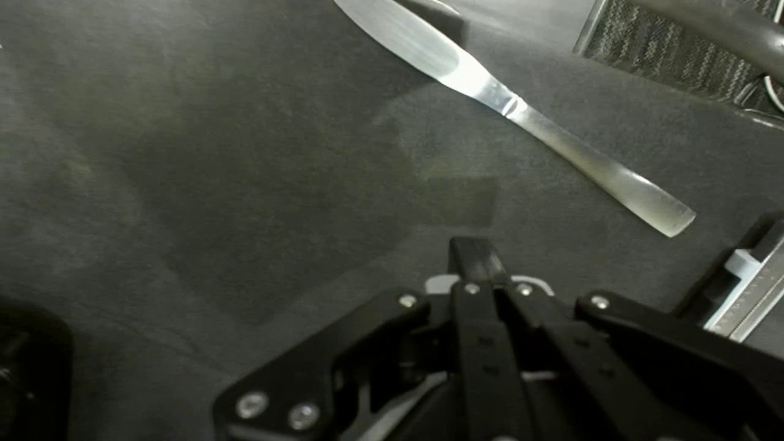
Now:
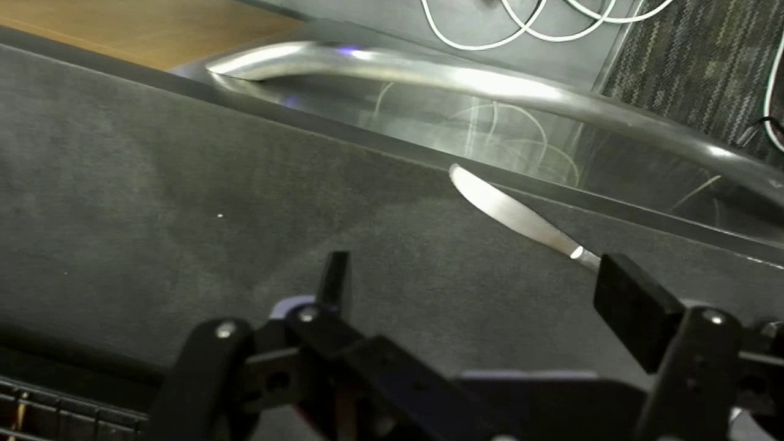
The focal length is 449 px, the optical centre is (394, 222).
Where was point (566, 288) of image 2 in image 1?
[501, 167]
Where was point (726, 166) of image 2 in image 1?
[725, 30]
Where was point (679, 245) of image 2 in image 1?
[657, 98]
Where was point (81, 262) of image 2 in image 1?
out of view
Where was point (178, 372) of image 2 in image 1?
on the gripper
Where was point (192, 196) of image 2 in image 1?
out of view
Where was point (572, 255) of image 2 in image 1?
[504, 111]
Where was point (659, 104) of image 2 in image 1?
[653, 59]
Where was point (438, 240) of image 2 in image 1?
[316, 89]
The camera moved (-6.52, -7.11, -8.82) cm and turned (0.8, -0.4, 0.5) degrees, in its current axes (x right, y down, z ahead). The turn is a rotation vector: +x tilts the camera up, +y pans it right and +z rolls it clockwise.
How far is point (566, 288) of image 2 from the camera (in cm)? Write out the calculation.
Same point in image 1: (501, 167)
Lens distortion: small
With the camera's turn undone = (501, 167) rotated by (-0.8, 0.4, -0.5) degrees = (504, 172)
Disparity in y = 172 − 288 = -116 px
Pixels from centre = 172 − 222 = -50 px
Depth = (focal length × move down − pixels from centre × move ahead) / disparity = (449 × (-7.11) − (-50) × (-8.82)) / (-116) = (-3192.39 − 441) / (-116) = -3633.39 / (-116) = 31.3 cm
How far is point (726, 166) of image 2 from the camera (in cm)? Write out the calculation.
Same point in image 1: (725, 30)
Lens distortion: small
With the camera's turn undone = (725, 30) rotated by (-0.8, 0.4, -0.5) degrees = (726, 34)
Disparity in y = 34 − 166 = -132 px
Pixels from centre = 34 − 222 = -188 px
Depth = (focal length × move down − pixels from centre × move ahead) / disparity = (449 × (-7.11) − (-188) × (-8.82)) / (-132) = (-3192.39 − 1658.16) / (-132) = -4850.55 / (-132) = 36.7 cm
